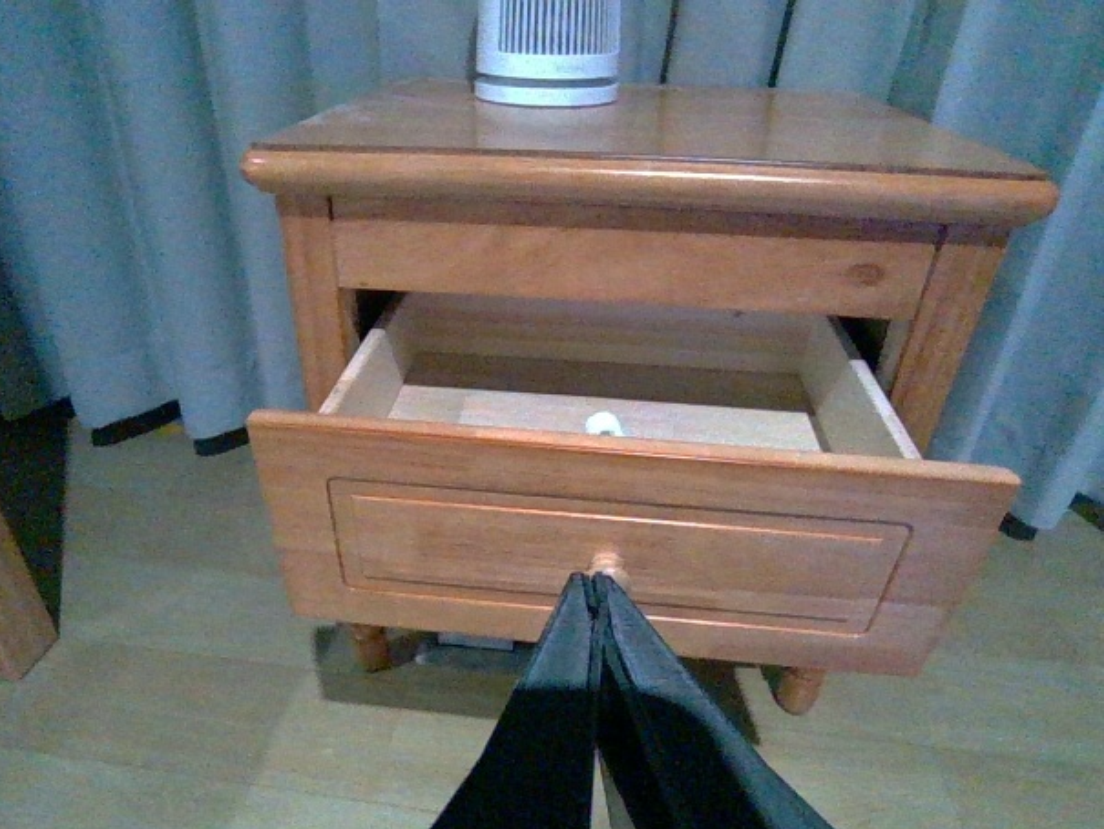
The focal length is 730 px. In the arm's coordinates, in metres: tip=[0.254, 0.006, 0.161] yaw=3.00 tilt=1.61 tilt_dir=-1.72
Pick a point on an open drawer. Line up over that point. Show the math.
Open drawer: pixel (395, 530)
Where the gripper would land: below the picture
Gap right in the picture ~ -0.069 m
Gap up in the picture ~ 0.248 m
Picture right, in the arm's axes = (cos(yaw), sin(yaw)) = (cos(3.00), sin(3.00)) = (-0.990, 0.141)
Picture up, in the arm's axes = (-sin(yaw), cos(yaw)) = (-0.141, -0.990)
Move = gap right * picture right + gap up * picture up = -0.069 * (-0.990, 0.141) + 0.248 * (-0.141, -0.990) = (0.033, -0.255) m
Target = tip + move = (0.254, 0.006) + (0.033, -0.255) = (0.287, -0.249) m
Length of the move = sqrt(0.033**2 + (-0.255)**2) = 0.257 m
Already lined up (within 0.02 m)? 0.257 >= 0.02, so no
